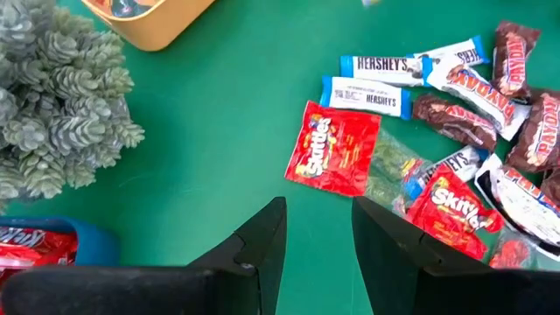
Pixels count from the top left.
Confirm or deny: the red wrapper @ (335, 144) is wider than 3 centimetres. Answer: Yep.
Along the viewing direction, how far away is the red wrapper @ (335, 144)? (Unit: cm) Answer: 26.6
